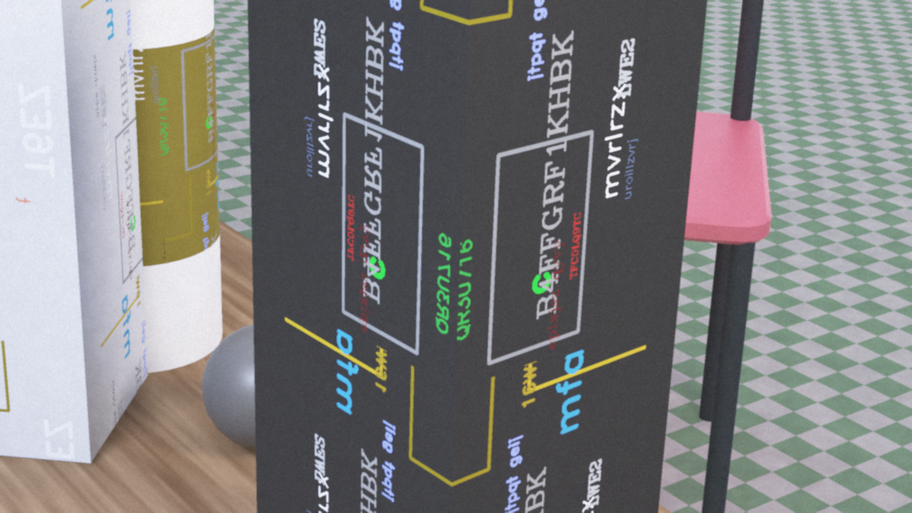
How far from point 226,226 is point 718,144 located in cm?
143.1

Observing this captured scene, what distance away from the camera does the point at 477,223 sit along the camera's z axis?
30.3 cm

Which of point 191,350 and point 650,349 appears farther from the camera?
point 191,350

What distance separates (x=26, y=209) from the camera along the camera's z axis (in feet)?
1.492

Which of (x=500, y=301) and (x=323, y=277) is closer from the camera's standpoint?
(x=500, y=301)

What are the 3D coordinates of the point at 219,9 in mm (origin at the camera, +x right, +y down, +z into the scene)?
(-673, -704, 4482)

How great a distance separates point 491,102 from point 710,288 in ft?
8.190

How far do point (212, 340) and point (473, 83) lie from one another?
29.1 cm

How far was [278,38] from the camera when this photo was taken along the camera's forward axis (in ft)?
1.095

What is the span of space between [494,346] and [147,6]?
0.753 feet

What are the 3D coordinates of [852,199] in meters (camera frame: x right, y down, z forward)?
(0.807, -0.117, 3.199)

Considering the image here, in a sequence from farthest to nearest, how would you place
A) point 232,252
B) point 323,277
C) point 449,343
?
point 232,252
point 323,277
point 449,343

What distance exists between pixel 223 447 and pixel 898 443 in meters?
1.909

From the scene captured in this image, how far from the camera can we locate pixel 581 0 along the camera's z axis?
30.2cm

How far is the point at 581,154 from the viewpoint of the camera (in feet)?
1.038

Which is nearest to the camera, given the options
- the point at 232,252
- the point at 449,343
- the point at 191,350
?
the point at 449,343

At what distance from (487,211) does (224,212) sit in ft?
9.013

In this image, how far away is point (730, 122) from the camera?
2118mm

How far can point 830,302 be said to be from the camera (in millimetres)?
2714

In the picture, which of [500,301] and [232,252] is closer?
[500,301]

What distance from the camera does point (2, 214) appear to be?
45.6 cm

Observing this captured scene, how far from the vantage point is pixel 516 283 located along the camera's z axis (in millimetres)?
316

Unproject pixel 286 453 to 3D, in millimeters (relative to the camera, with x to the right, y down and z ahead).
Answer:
(-40, 47, 371)
